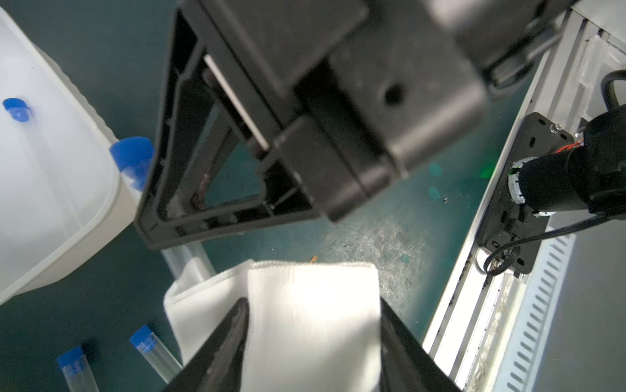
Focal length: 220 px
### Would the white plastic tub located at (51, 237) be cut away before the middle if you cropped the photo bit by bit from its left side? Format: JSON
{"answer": "yes"}

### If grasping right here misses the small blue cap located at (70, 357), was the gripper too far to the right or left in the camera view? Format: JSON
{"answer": "right"}

